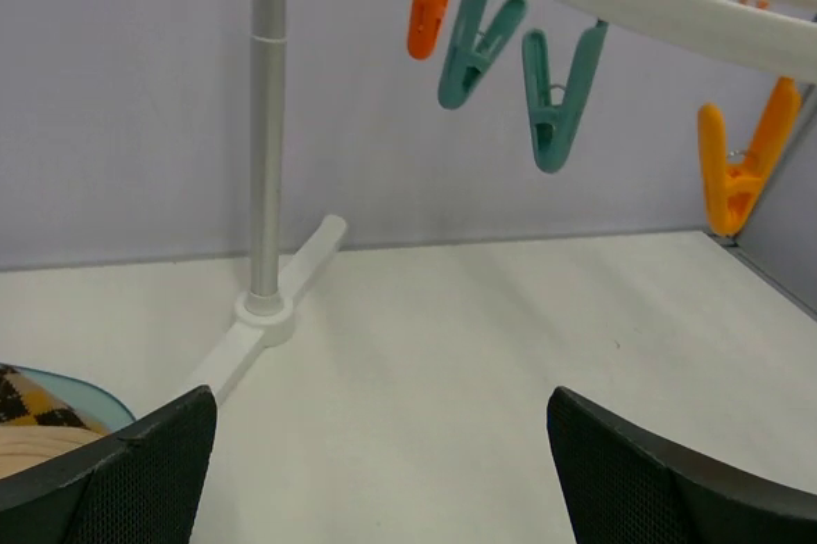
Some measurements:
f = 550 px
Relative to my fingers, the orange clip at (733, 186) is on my right.
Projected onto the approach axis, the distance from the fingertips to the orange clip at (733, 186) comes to 10.5 centimeters.
